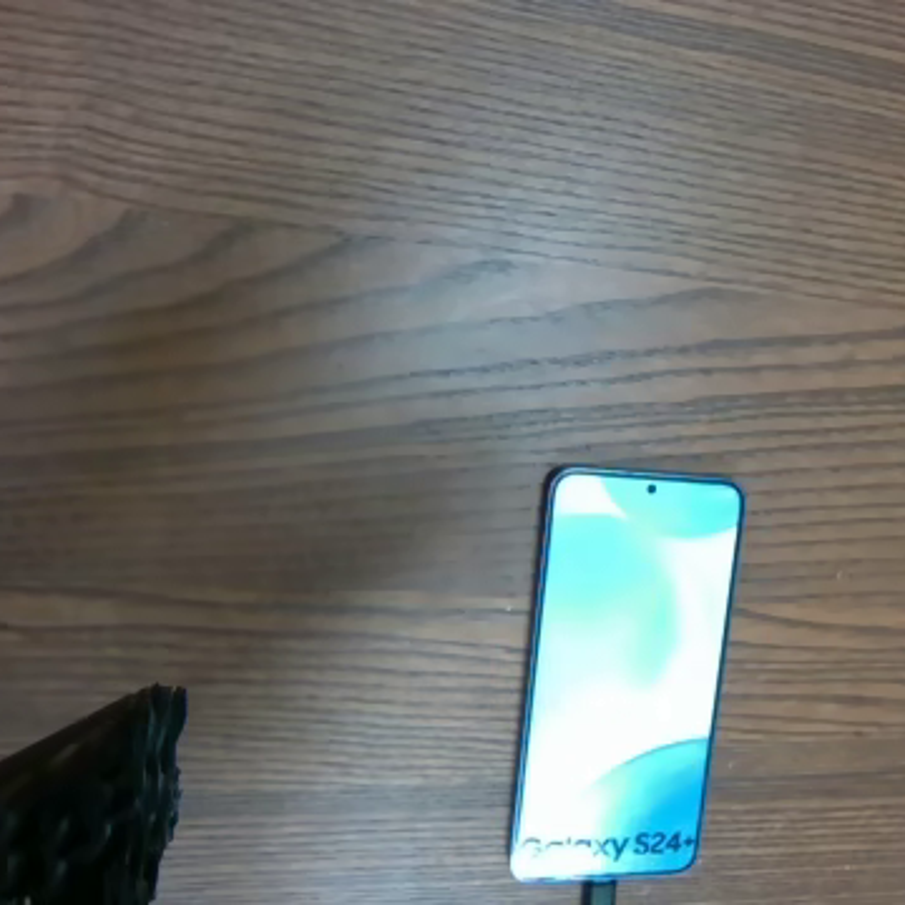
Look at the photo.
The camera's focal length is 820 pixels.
Input: Please estimate the fingertips' distance from the phone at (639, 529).
[A] 2 inches
[B] 5 inches
[C] 8 inches
[D] 3 inches
Output: [C]
